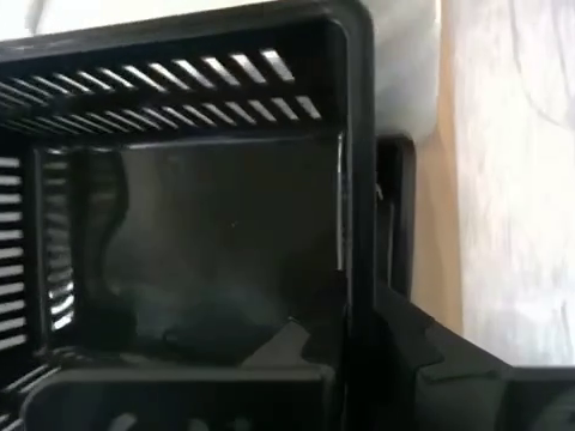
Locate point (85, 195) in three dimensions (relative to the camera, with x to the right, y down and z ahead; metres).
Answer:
(-0.116, -0.011, 0.232)

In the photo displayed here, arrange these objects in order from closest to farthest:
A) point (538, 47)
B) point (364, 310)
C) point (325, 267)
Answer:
point (364, 310) < point (325, 267) < point (538, 47)

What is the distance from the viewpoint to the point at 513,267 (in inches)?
8.95

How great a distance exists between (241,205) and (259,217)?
0.012 metres

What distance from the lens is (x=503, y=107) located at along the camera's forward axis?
0.854 feet

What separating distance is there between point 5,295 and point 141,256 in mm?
78

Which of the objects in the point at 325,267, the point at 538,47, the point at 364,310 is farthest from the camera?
the point at 538,47

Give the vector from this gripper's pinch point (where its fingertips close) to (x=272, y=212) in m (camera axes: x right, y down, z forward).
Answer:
(-0.025, -0.022, 0.086)

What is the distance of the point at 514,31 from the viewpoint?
0.273 m

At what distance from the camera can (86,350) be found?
0.761 ft

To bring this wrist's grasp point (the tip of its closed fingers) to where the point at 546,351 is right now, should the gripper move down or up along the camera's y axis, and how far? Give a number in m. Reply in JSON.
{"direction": "down", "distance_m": 0.057}

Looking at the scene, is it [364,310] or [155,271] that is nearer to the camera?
[364,310]

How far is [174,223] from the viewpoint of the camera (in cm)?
21.4

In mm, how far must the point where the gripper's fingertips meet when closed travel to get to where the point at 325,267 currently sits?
77

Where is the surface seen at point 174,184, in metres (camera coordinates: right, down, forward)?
(-0.060, -0.016, 0.213)

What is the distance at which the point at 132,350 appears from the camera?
0.729 ft

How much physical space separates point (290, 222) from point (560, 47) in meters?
0.231

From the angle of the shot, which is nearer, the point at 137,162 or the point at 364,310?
the point at 364,310

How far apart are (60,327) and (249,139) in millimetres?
161

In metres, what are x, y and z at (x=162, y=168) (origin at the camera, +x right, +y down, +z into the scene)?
(-0.067, -0.025, 0.215)

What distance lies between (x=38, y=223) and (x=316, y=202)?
0.551 ft

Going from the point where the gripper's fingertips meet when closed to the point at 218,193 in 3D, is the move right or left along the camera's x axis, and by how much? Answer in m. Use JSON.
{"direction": "left", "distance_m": 0.053}

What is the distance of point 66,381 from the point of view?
0.036 metres

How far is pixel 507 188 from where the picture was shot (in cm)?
24.3

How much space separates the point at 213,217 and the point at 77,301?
103 mm

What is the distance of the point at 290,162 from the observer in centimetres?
18.9
